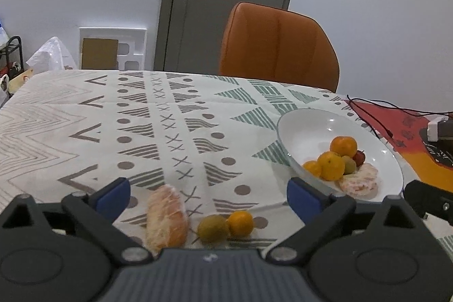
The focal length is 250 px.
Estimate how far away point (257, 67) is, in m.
0.781
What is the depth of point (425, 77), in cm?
70.9
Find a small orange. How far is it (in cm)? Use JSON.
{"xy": [240, 222], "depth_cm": 21.3}
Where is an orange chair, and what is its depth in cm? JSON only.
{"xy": [278, 46], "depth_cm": 81.9}
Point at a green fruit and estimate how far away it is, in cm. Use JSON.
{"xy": [213, 228], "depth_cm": 20.4}
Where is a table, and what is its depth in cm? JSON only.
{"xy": [42, 131], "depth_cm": 28.5}
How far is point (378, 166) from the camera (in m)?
0.326
